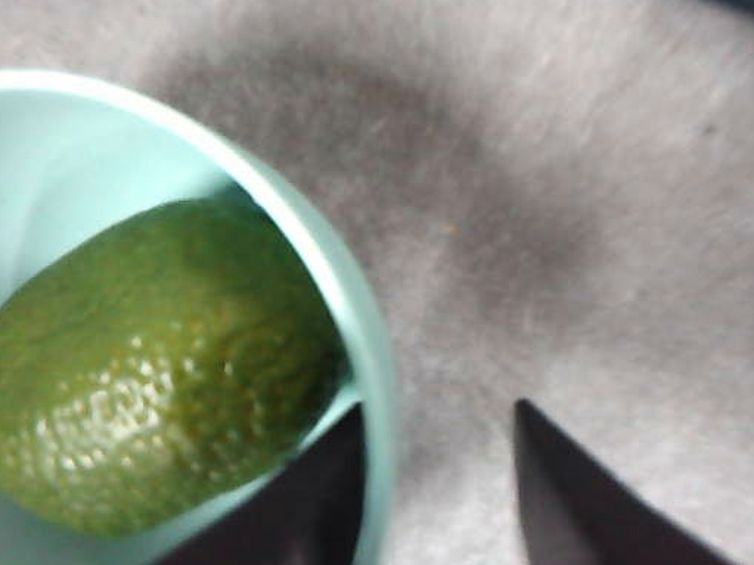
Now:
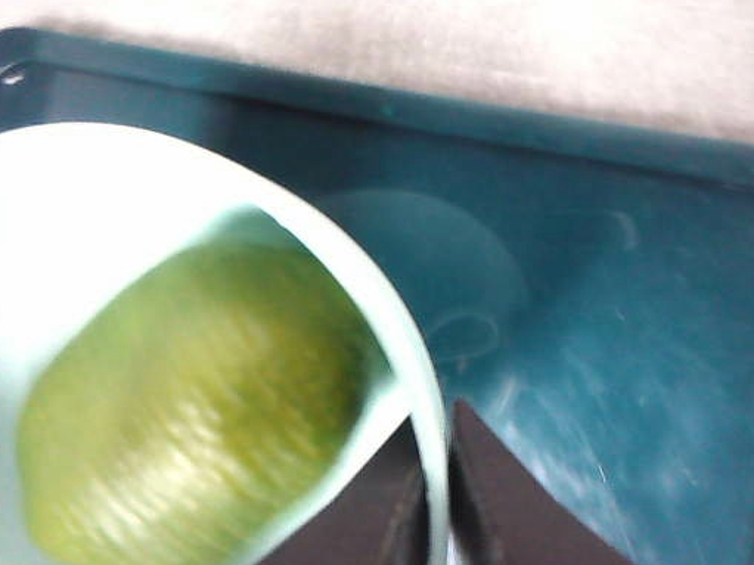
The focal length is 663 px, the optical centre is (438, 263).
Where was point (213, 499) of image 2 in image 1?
moved
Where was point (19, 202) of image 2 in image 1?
out of view
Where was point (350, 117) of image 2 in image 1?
out of view
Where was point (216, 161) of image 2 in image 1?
moved
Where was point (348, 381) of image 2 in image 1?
moved
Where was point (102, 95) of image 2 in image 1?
out of view
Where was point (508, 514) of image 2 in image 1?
on the gripper
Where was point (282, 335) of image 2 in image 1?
moved
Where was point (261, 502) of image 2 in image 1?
moved
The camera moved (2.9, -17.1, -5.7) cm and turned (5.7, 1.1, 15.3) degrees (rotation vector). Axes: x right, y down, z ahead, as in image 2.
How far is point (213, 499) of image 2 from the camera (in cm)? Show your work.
Match in image 1: it moved, so can't triangulate
Depth ~ 11.8 cm
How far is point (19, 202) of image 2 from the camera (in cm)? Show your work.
Match in image 1: out of view, so can't triangulate
Depth ~ 11.9 cm
